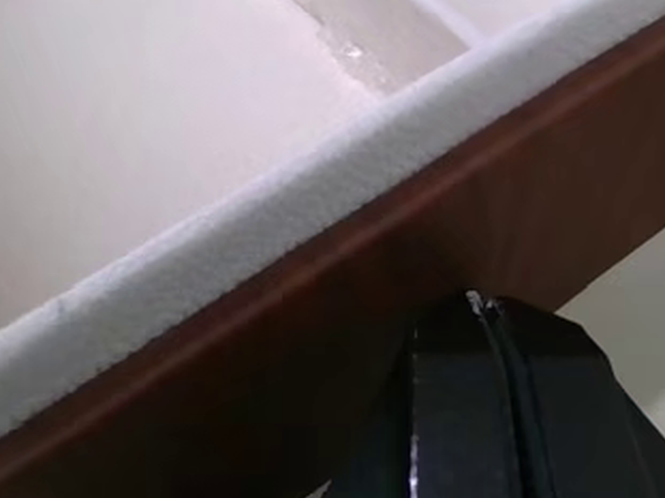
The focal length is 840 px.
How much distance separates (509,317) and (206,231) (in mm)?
29

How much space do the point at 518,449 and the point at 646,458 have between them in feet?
0.03

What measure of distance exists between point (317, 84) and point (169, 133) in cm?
3.0

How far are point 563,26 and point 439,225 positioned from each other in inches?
0.96

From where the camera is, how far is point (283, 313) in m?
0.08

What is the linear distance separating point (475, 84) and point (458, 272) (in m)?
0.03

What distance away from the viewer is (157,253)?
7.4cm

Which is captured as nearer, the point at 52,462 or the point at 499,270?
the point at 52,462

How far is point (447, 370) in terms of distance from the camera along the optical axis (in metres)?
0.07

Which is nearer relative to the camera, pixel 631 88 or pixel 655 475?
pixel 655 475

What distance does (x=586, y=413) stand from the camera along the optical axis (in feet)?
0.22

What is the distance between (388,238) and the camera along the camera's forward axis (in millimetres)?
84

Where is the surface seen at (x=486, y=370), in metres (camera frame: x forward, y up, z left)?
(0.071, -0.011, -0.013)

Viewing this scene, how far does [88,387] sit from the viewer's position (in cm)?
7.7

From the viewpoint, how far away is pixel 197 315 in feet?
0.26

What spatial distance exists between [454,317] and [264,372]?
0.02 metres

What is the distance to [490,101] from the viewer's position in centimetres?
8.5

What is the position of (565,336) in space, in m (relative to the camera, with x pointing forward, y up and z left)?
(0.075, -0.008, -0.021)

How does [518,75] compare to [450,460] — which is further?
[518,75]

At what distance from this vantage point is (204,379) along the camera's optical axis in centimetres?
8.2

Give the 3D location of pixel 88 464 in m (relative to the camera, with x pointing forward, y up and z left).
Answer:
(0.081, -0.020, 0.023)
